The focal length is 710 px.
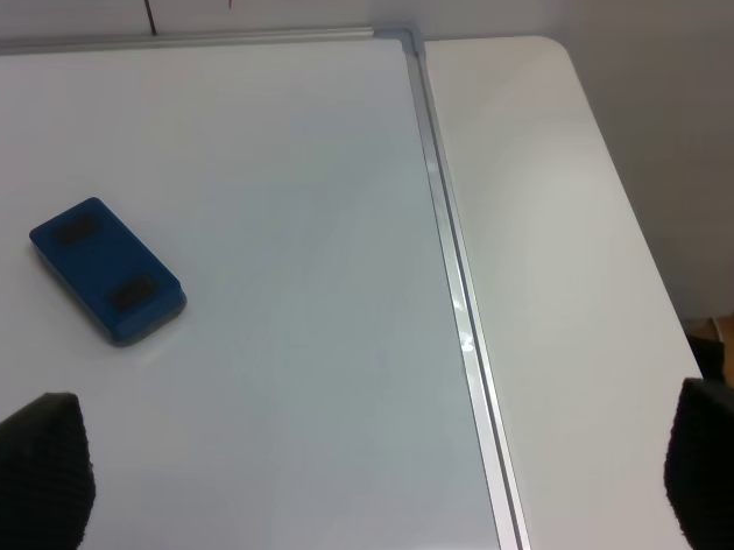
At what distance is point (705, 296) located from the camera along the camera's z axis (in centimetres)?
120.7

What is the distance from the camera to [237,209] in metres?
0.554

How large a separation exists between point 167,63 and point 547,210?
1.206 feet

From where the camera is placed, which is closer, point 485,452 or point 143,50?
point 485,452

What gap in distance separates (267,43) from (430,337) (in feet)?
1.163

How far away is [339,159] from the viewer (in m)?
0.592

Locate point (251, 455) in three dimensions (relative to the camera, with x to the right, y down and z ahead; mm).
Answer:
(-70, 109, 432)

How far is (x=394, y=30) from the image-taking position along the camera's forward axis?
27.50 inches

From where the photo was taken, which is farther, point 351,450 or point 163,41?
point 163,41

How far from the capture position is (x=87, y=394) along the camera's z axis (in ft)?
1.483

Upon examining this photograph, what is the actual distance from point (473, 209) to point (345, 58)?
21.5cm

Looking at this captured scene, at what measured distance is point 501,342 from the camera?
1.614 feet

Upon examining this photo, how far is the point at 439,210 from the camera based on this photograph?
560mm

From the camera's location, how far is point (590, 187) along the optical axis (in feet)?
1.928

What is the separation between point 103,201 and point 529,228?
13.06 inches

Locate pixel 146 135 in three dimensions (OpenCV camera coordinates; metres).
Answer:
(-0.185, -0.117, 0.599)

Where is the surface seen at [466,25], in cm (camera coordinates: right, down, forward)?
(9.8, -24.5, 70.0)

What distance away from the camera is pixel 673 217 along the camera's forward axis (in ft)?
3.328

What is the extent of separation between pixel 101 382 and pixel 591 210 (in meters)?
0.387

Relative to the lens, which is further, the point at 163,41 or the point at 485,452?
the point at 163,41

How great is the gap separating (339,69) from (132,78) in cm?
18.7
